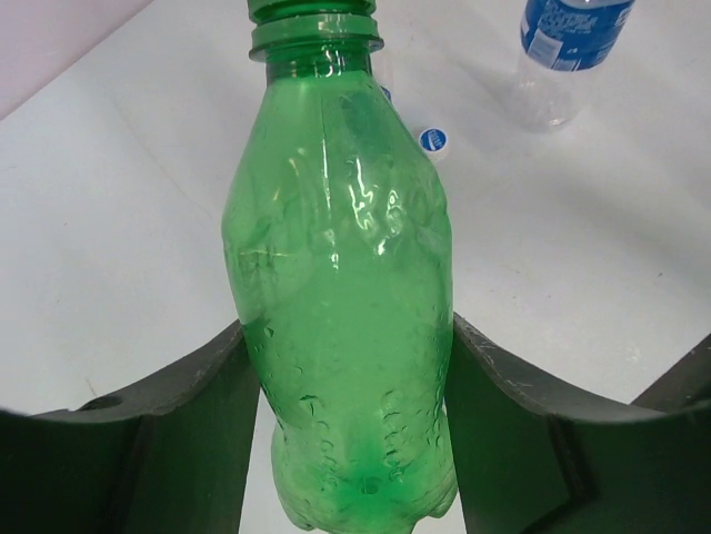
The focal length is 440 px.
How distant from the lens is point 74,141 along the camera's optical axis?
0.525 meters

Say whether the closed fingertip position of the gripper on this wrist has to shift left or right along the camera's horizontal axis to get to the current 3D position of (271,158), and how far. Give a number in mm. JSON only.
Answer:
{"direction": "left", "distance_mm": 18}

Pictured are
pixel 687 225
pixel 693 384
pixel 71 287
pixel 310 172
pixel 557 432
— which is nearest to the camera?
pixel 557 432

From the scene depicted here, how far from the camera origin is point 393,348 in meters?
0.107

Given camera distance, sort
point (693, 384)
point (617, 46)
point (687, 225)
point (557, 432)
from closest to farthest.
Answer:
1. point (557, 432)
2. point (693, 384)
3. point (687, 225)
4. point (617, 46)

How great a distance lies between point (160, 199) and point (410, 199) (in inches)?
17.63

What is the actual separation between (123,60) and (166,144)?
0.151 meters

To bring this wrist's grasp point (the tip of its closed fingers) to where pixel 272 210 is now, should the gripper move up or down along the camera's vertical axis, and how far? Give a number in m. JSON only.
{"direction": "up", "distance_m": 0.031}

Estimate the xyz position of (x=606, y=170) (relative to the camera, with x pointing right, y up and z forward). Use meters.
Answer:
(0.225, 0.091, 0.393)

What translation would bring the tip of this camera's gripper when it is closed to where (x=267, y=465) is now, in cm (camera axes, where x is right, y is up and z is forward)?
(-7.9, -15.3, 22.9)

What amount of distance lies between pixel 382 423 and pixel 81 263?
0.479 meters

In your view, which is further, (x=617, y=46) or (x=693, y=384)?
(x=617, y=46)

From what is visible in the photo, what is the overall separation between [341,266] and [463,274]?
12.24 inches

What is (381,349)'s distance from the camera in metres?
0.106

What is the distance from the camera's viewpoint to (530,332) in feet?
1.207

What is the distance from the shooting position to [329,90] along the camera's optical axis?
9.7 cm

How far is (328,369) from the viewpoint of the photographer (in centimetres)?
10.7

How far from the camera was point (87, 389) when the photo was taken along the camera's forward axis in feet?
1.414

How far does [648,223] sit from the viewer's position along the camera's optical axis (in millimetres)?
374

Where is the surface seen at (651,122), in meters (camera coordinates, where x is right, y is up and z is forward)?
(0.270, 0.136, 0.397)

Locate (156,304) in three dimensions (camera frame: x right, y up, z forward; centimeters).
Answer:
(-20.9, -3.5, 44.3)

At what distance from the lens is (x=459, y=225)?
404mm

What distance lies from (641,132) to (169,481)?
0.465 m

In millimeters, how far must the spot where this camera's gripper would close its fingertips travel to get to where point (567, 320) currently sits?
280

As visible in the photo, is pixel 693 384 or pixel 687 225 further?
pixel 687 225

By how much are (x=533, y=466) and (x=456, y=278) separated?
329 millimetres

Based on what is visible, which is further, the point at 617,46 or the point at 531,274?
the point at 617,46
